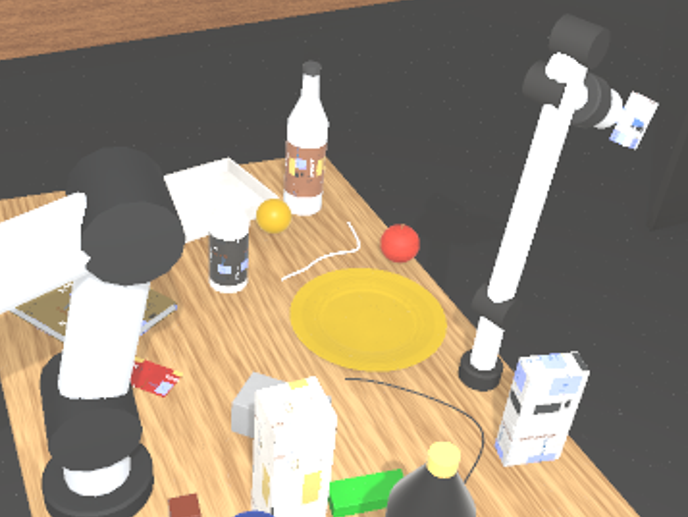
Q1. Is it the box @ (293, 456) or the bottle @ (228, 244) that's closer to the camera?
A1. the box

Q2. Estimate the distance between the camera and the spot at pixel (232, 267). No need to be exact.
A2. Maybe 1.4m.

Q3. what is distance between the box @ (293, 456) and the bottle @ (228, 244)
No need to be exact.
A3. About 0.5m.

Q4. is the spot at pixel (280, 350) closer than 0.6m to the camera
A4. no

